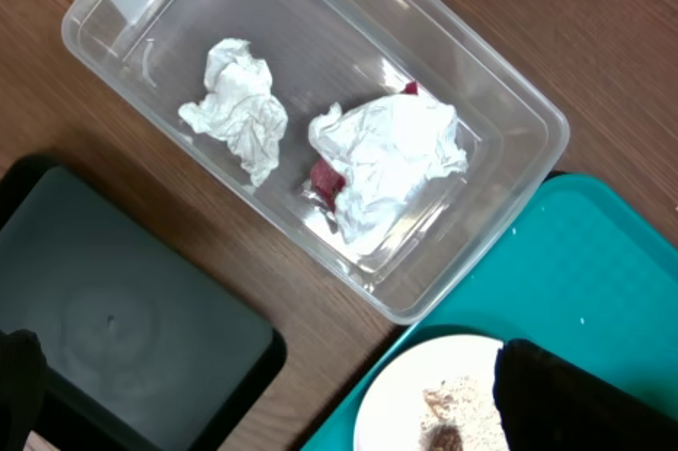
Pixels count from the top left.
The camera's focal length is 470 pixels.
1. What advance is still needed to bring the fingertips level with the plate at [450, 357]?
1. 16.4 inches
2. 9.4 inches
2
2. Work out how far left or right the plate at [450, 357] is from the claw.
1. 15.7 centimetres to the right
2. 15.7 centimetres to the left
1
